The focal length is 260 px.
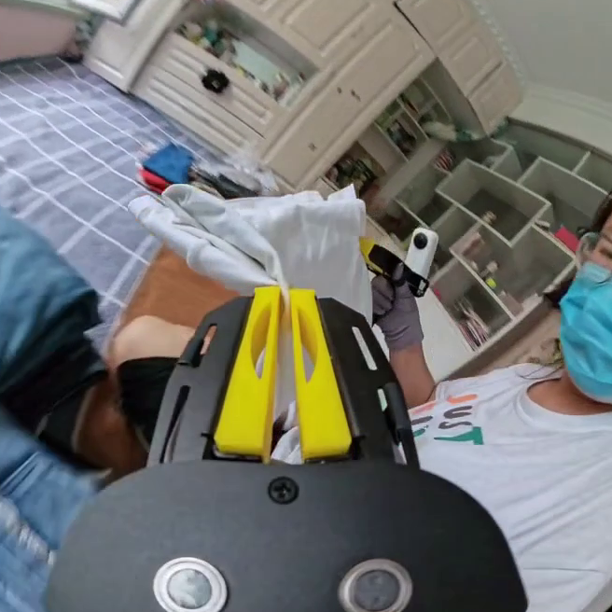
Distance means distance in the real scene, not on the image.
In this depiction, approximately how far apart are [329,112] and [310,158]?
1.767 feet

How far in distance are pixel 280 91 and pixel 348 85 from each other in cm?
68.8

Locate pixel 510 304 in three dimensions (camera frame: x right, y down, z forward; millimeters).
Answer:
(2142, 17, 2274)

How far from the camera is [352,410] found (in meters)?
0.074

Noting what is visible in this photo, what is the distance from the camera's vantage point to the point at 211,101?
1957 millimetres

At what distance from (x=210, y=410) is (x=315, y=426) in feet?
0.100

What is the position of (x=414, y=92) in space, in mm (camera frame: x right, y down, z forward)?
(1467, -2710, 2536)

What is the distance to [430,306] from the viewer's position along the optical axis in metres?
2.679

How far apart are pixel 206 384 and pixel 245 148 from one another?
9.542 feet

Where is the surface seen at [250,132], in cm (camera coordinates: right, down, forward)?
(-54.9, -176.8, 228.0)

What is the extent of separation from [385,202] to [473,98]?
1893 mm

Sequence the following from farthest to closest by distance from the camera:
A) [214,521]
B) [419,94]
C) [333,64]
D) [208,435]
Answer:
[419,94], [333,64], [208,435], [214,521]

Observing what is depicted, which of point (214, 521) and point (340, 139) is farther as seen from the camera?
point (340, 139)

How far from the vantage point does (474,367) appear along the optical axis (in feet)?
7.188

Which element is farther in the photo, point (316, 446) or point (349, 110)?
point (349, 110)

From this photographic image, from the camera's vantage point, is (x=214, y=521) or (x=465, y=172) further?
(x=465, y=172)

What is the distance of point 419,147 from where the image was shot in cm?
313.1

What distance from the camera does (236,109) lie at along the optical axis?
6.789 feet

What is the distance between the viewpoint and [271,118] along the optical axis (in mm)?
2199

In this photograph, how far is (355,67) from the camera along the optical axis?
6.012 ft

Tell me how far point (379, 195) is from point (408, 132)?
3.345ft

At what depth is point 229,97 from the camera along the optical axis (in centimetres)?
195.8

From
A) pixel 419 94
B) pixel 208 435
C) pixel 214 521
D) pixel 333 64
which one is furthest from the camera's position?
pixel 419 94
